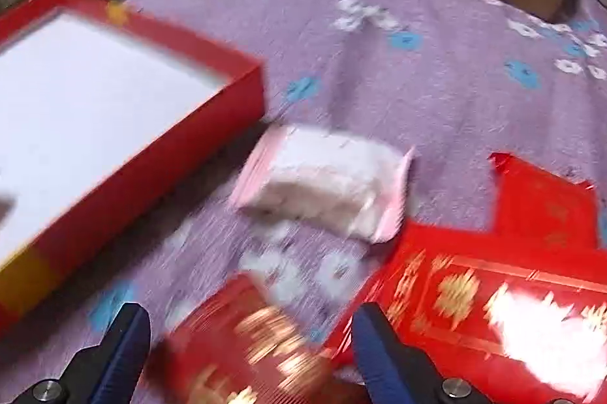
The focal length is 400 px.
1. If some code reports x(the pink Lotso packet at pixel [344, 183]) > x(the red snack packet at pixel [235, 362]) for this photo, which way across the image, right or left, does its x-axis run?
right
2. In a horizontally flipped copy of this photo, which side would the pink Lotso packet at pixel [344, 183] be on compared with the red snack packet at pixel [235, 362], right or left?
left
